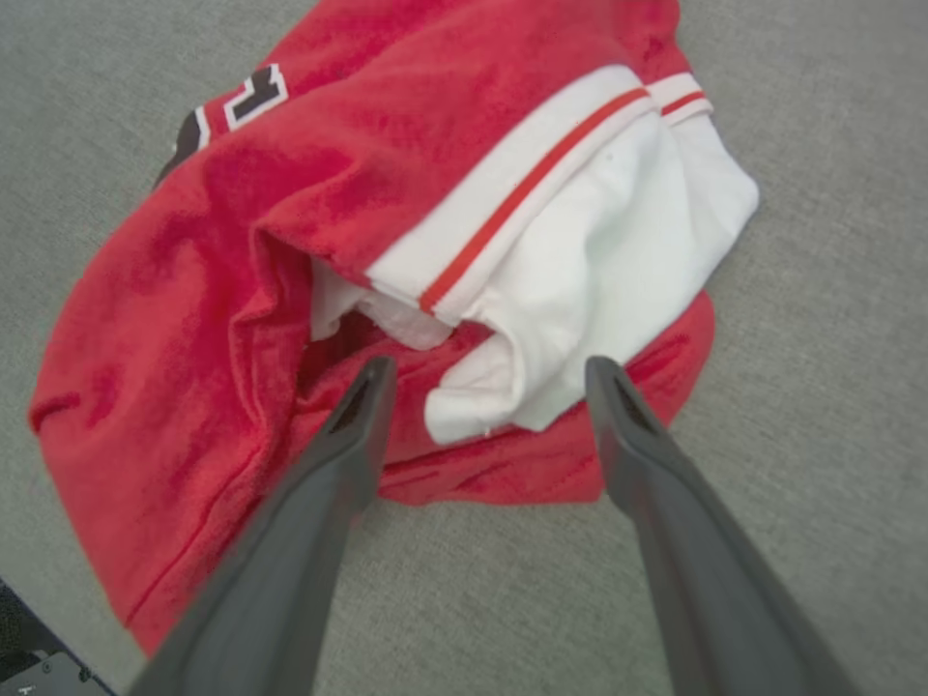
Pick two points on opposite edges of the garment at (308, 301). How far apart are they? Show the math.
Real size ~ 20.9 cm
Opposite edges: (32, 398), (729, 155)
Apparent size = sqrt((729 - 32)**2 + (398 - 155)**2) = 738 px
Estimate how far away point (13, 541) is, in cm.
16.1
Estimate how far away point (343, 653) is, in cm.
14.2
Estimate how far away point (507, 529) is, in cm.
14.4
